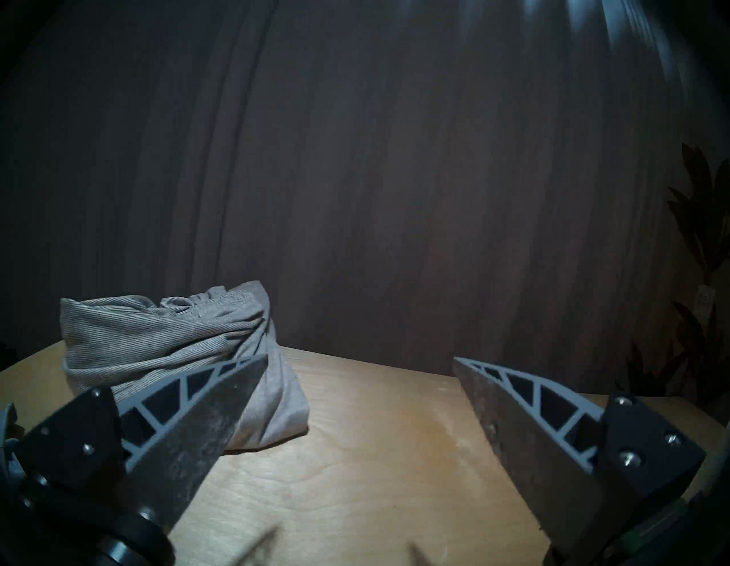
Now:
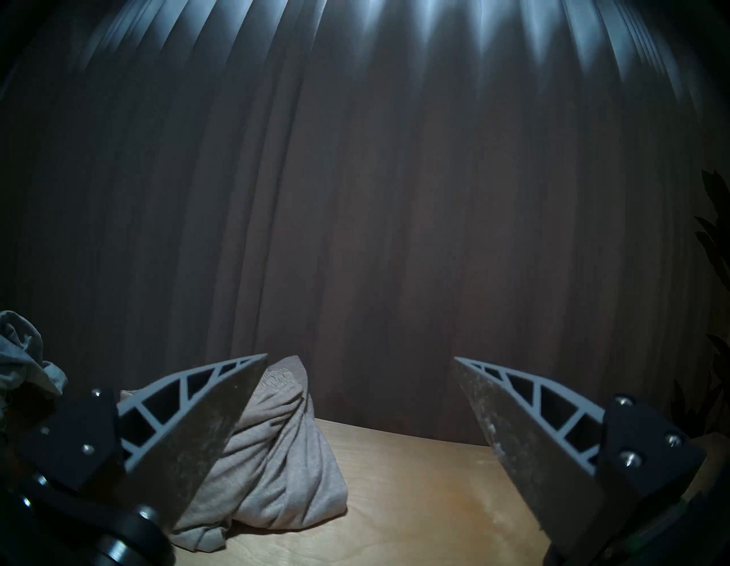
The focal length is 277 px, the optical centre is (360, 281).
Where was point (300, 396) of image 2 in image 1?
[261, 316]
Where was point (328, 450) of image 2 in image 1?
[289, 370]
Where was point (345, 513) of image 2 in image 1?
[306, 432]
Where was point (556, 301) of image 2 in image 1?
[521, 252]
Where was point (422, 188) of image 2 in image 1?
[398, 127]
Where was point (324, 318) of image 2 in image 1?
[290, 258]
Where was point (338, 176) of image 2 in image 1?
[309, 106]
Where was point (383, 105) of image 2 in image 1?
[363, 35]
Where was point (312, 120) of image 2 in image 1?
[284, 45]
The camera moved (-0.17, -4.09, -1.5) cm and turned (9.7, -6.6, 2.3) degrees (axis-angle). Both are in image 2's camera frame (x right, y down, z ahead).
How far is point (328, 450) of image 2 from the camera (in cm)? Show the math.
Same point in image 1: (289, 370)
Lens distortion: too large to triangulate
Depth ≈ 28.2 cm
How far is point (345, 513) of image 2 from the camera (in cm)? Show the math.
Same point in image 1: (306, 432)
Lens distortion: too large to triangulate
Depth ≈ 23.8 cm
